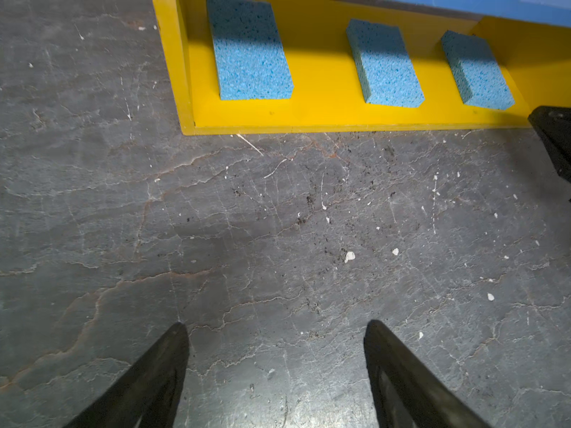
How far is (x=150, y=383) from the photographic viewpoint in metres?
0.07

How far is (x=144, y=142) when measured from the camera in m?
0.22

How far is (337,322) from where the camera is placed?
0.21 meters

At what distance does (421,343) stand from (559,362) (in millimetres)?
158

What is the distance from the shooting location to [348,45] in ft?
1.02

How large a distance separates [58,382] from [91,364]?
0.02 m

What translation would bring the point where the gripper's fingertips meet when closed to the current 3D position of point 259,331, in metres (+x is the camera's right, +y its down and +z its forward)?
(-0.018, 0.041, 0.097)

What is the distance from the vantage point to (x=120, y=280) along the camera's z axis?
0.18m

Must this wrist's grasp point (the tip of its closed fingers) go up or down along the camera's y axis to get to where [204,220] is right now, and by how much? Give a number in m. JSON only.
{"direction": "up", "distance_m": 0.042}

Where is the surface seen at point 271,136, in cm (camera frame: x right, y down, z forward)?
(-1.5, -7.9, 25.4)

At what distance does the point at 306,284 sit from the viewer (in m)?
0.21

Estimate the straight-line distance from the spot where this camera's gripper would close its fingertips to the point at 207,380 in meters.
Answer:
0.12

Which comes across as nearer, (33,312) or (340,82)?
(33,312)

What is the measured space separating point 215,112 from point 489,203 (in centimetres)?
33.6

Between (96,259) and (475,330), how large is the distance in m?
0.34

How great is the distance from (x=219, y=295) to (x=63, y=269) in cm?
11.5

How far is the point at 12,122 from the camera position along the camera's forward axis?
193mm

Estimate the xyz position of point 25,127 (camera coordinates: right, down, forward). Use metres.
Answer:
(-0.223, -0.069, 0.194)

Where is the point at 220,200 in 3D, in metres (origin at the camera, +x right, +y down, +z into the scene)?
(-0.060, -0.012, 0.218)

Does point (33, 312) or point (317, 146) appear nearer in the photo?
point (33, 312)

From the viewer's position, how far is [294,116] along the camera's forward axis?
254 mm

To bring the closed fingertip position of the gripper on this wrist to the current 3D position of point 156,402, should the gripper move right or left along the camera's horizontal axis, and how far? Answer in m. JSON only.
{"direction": "left", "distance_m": 0.039}

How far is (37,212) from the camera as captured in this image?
7.05 inches

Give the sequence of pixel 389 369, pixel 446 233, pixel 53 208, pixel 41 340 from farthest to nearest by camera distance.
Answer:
pixel 446 233
pixel 53 208
pixel 41 340
pixel 389 369

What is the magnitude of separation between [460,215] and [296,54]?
0.862 ft

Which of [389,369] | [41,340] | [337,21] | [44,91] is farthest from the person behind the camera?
[337,21]

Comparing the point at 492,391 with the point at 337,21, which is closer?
the point at 492,391
